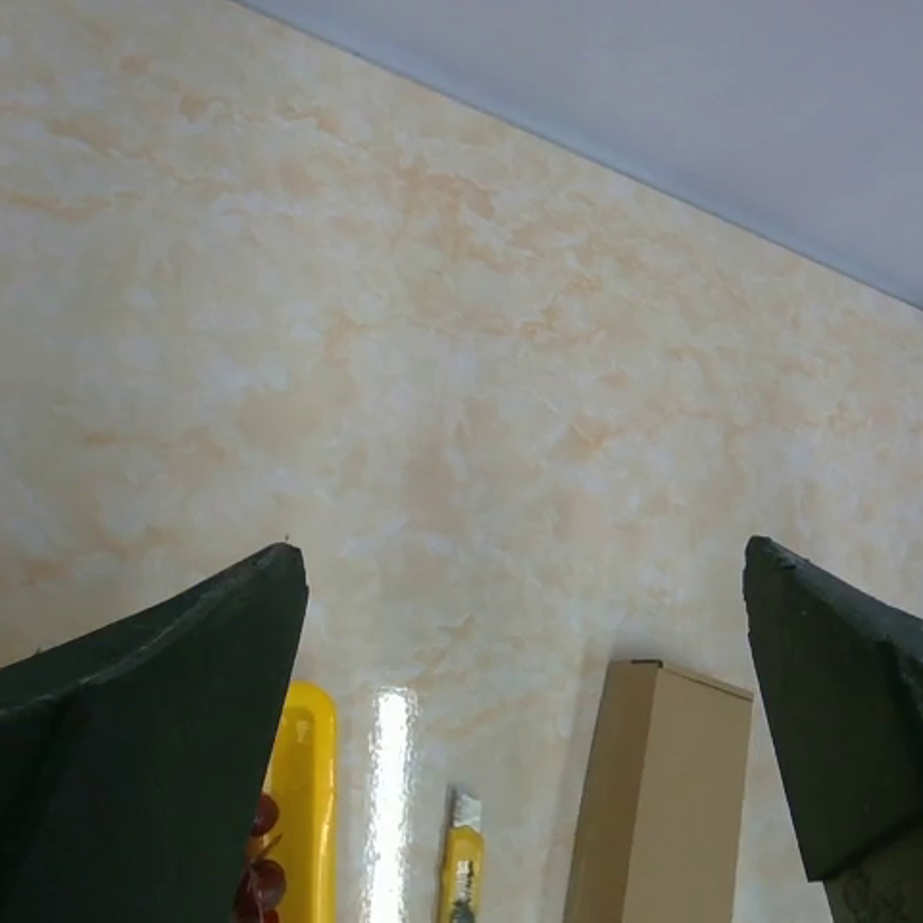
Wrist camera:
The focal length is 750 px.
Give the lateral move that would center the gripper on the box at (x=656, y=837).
Roughly 84 millimeters to the right.
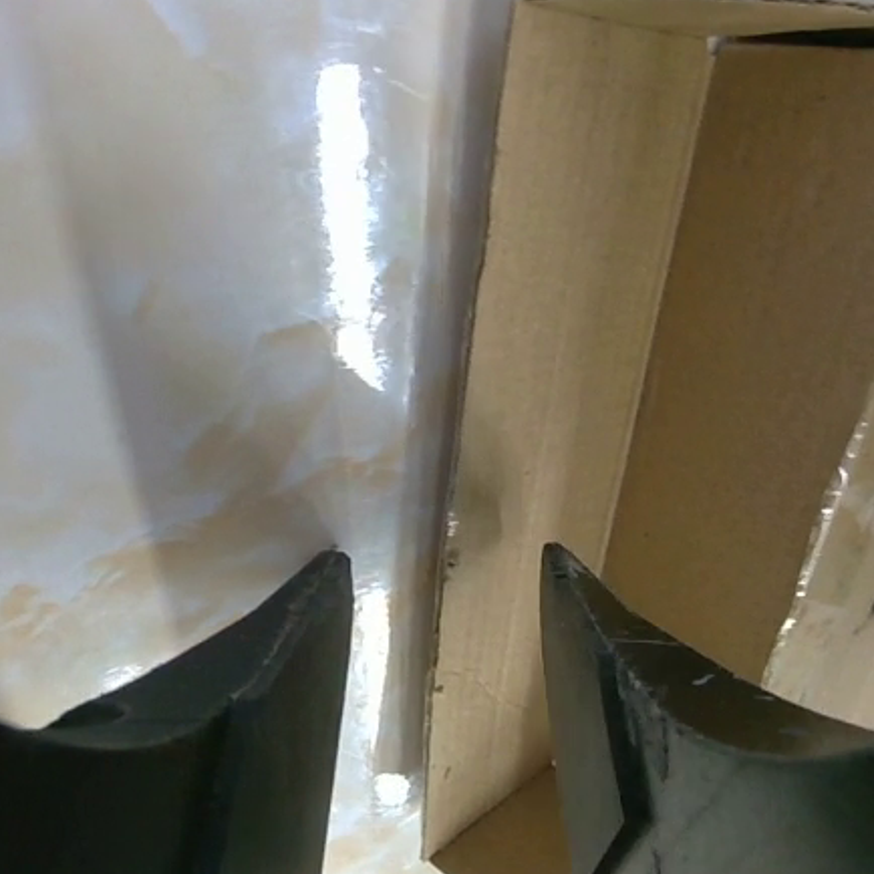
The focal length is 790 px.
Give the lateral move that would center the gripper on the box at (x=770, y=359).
Roughly 57 millimeters to the right.
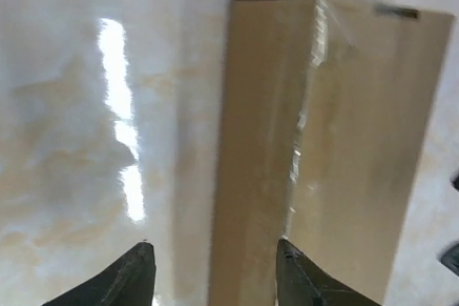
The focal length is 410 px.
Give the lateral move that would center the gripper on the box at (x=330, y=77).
Roughly 43 millimeters to the right.
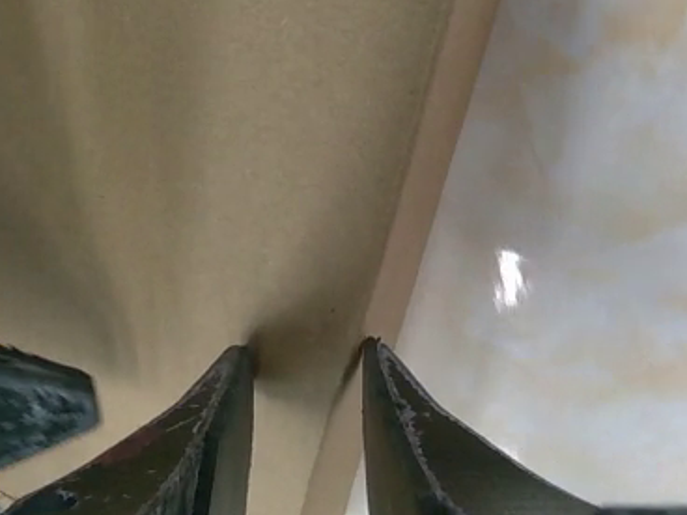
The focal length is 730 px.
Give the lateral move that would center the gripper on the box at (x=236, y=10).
Roughly 11 millimeters to the left.
